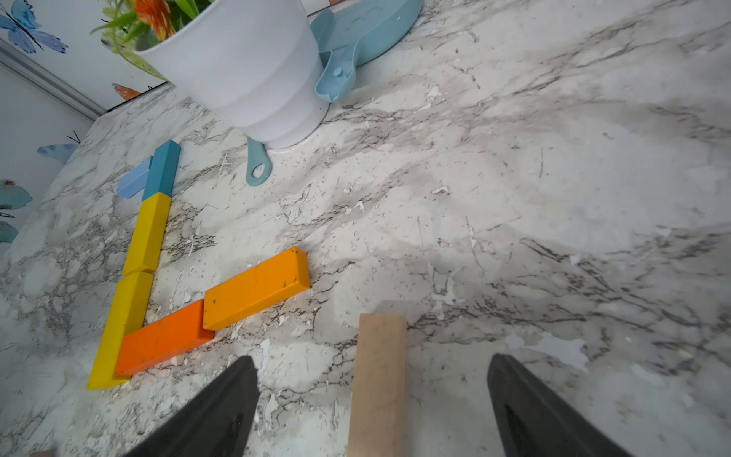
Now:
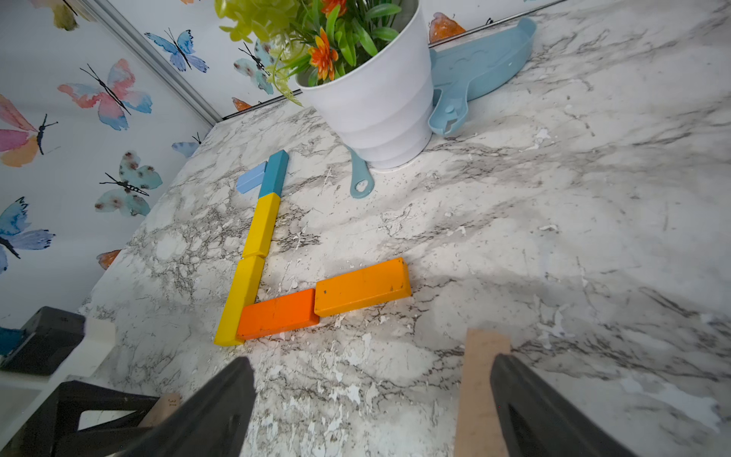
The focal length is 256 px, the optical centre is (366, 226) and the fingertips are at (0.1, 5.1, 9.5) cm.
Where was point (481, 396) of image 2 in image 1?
[375, 388]
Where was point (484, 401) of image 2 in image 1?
[376, 392]
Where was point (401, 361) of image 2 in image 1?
[301, 363]
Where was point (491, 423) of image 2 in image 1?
[383, 415]
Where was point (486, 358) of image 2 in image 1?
[378, 344]
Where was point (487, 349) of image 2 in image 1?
[379, 333]
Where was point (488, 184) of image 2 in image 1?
[384, 152]
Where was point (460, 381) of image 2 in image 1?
[353, 375]
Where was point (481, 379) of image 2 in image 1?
[373, 368]
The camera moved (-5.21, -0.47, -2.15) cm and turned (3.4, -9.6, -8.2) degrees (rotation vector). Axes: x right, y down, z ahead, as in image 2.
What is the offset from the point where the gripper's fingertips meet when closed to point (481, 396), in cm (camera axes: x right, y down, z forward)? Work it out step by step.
Same point in image 1: (375, 388)
Lens distortion: small
Corrected for the turn = (375, 388) rotated by (-3.4, 9.6, 8.2) degrees = (394, 415)
Parallax in x = 394 - 481 = -87 px
Pixels from centre = 394 - 366 = 28 px
Depth = (focal length × move right - pixels from centre × move ahead) / parallax = (256 × (-5.21) - 28 × (-2.15)) / (-87) = (-1333.76 - (-60.2)) / (-87) = -1273.56 / (-87) = 14.6 cm
Right of the camera ≈ 6.5 cm
Down from the camera ≈ 9.1 cm
From the fingertips = (right, down, depth) - fingertips = (6.5, 9.1, 14.6) - (0.1, 5.1, 9.5) = (6.4, 4.0, 5.1) cm
Between the fingers? no
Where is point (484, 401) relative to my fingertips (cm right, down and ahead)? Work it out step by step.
Same point in image 1: (376, 392)
Lens distortion: small
Corrected for the turn = (376, 392) rotated by (-3.4, 9.6, 8.2) degrees = (394, 420)
Parallax in x = 394 - 484 = -90 px
Pixels from centre = 394 - 366 = 28 px
Depth = (focal length × move right - pixels from centre × move ahead) / parallax = (256 × (-5.21) - 28 × (-2.15)) / (-90) = (-1333.76 - (-60.2)) / (-90) = -1273.56 / (-90) = 14.2 cm
Right of the camera ≈ 6.5 cm
Down from the camera ≈ 9.1 cm
From the fingertips = (right, down, depth) - fingertips = (6.5, 9.1, 14.2) - (0.1, 5.1, 9.5) = (6.4, 4.0, 4.7) cm
Between the fingers? no
